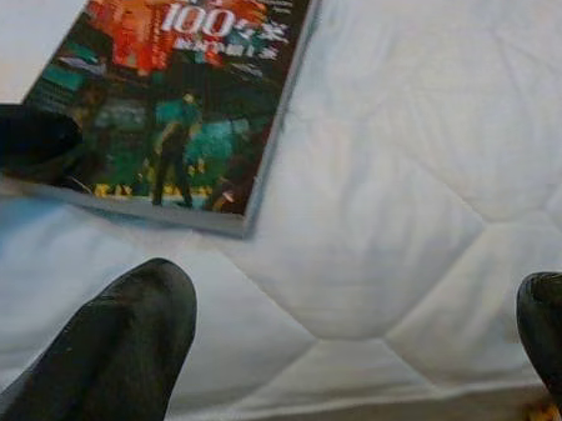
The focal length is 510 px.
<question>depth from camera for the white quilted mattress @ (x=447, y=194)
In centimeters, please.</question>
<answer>roughly 27.6 centimeters</answer>
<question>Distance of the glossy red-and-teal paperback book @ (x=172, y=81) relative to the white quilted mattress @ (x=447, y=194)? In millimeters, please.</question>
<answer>roughly 169 millimeters</answer>
